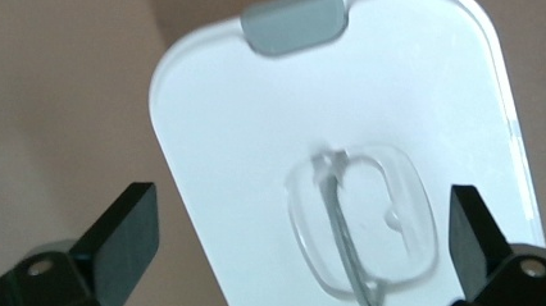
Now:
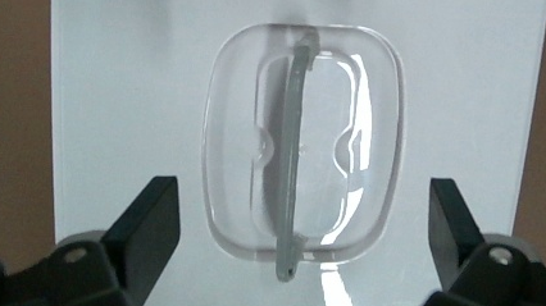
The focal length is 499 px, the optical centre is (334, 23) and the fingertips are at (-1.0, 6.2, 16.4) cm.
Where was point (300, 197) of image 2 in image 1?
[373, 255]
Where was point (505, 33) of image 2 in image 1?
[476, 114]
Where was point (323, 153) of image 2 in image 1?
[378, 224]
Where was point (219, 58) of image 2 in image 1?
[287, 187]
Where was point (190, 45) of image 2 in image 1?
[265, 186]
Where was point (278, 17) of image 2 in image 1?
[313, 152]
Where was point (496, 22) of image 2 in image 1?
[466, 109]
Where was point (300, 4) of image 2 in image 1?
[323, 140]
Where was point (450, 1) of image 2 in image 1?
[426, 105]
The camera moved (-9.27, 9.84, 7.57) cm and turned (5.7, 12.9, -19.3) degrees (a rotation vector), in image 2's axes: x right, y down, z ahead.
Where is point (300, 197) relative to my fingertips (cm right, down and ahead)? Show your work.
Same point in image 1: (373, 255)
Lens distortion: small
Without the rotation = (373, 255) rotated by (-5.7, -12.9, 19.3) degrees = (166, 305)
Disparity in x = 166 − 300 = -134 px
Pixels from centre = 166 − 334 = -168 px
Depth = (focal length × move right − pixels from centre × move ahead) / disparity = (499 × (-9.27) − (-168) × 7.57) / (-134) = (-4625.73 − (-1271.76)) / (-134) = -3353.97 / (-134) = 25.0 cm
Right of the camera = (x − centre x) × depth / focal length = (300 − 334) × 25.0 / 499 = -1.7 cm
Down from the camera = (y − centre y) × depth / focal length = (197 − 23) × 25.0 / 499 = 8.7 cm
From the fingertips = (right, down, depth) − fingertips = (-1.7, 8.7, 25.0) − (-1.0, 6.2, 16.4) = (-0.7, 2.5, 8.6) cm
Between the fingers? no
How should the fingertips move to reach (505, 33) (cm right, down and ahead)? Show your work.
Same point in image 1: (476, 114)
Lens distortion: small
Without the rotation = (476, 114) rotated by (-5.7, -12.9, 19.3) degrees = (318, 186)
Disparity in x = 318 − 505 = -187 px
Pixels from centre = 318 − 334 = -16 px
Depth = (focal length × move right − pixels from centre × move ahead) / disparity = (499 × (-9.27) − (-16) × 7.57) / (-187) = (-4625.73 − (-121.12)) / (-187) = -4504.61 / (-187) = 24.1 cm
Right of the camera = (x − centre x) × depth / focal length = (505 − 334) × 24.1 / 499 = 8.3 cm
Down from the camera = (y − centre y) × depth / focal length = (33 − 23) × 24.1 / 499 = 0.5 cm
From the fingertips = (right, down, depth) − fingertips = (8.3, 0.5, 24.1) − (-1.0, 6.2, 16.4) = (9.3, -5.7, 7.7) cm
Between the fingers? no
